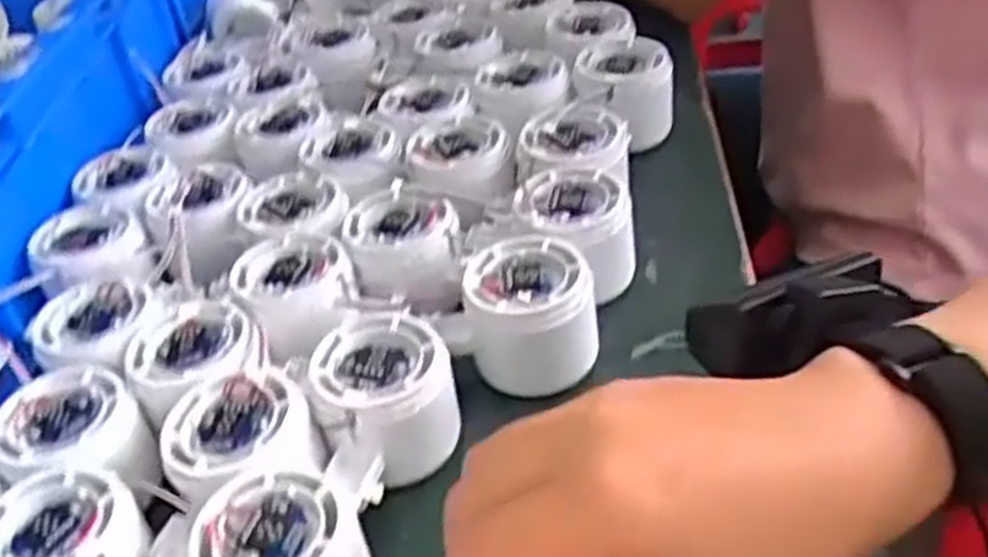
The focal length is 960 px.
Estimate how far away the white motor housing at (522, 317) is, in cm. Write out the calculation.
Endpoints: (530, 235), (530, 398)
Physical size ≈ 7.5 cm
Apparent size = 398 - 235 = 163 px
Distance = focal length × physical size / apparent size = 960 × 7.5 / 163 = 44.2 cm
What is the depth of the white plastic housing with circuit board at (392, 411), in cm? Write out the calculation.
Endpoints: (389, 311), (389, 489)
Physical size ≈ 7.5 cm
Apparent size = 489 - 311 = 178 px
Distance = focal length × physical size / apparent size = 960 × 7.5 / 178 = 40.4 cm
